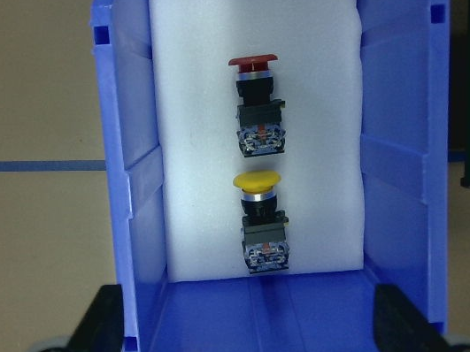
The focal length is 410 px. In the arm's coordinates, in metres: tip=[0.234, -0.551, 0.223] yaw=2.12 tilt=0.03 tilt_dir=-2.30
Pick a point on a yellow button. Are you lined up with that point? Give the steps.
Yellow button: at (254, 182)
Spot straight below the gripper: (239, 196)
Gap right in the picture ~ 0.012 m
Gap up in the picture ~ 0.014 m
Picture right, in the arm's axes = (cos(yaw), sin(yaw)) = (cos(2.12), sin(2.12)) = (-0.522, 0.853)
Picture up, in the arm's axes = (-sin(yaw), cos(yaw)) = (-0.853, -0.522)
Move = gap right * picture right + gap up * picture up = 0.012 * (-0.522, 0.853) + 0.014 * (-0.853, -0.522) = (-0.018, 0.003) m
Target = tip + move = (0.234, -0.551) + (-0.018, 0.003) = (0.216, -0.548) m
Distance to move = sqrt((-0.018)**2 + 0.003**2) = 0.018 m
Lined up (within 0.02 m)? 0.018 < 0.02, so yes
